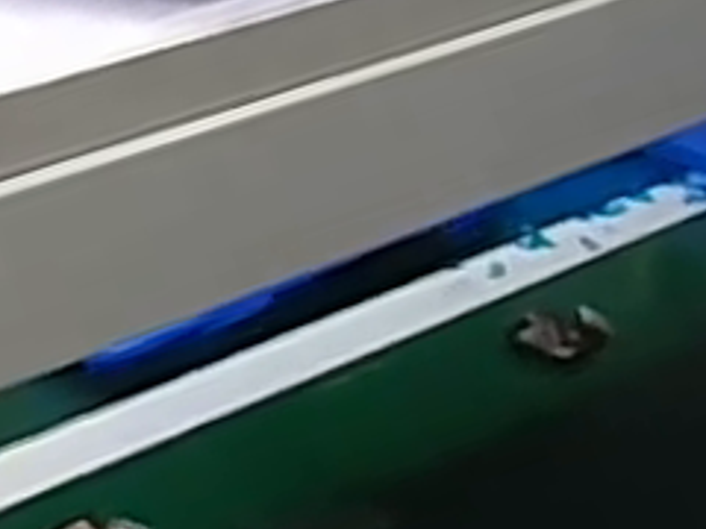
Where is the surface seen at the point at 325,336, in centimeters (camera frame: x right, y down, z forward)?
(-1.8, 4.4, 112.5)

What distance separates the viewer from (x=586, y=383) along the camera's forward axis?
1.148 m

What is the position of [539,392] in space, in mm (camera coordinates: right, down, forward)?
(115, 79, 1162)

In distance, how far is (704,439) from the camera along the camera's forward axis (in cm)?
115.1

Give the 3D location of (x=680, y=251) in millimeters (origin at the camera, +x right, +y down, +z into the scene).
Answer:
(195, -9, 1121)

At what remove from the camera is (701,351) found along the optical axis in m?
1.138

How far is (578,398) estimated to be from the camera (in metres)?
1.151

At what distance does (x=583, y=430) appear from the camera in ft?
3.786

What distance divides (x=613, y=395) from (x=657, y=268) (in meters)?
0.083

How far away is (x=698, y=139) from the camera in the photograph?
4.103ft

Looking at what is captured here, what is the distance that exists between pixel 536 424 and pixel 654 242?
13.4 centimetres

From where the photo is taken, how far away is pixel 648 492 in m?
1.161

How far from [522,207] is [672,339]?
0.394ft

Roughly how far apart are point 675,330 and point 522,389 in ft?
0.325

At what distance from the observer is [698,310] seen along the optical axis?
113.0cm

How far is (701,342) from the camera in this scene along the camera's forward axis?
1.136 meters

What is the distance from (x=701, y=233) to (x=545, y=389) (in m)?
0.136

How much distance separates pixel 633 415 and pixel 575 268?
10.4 centimetres
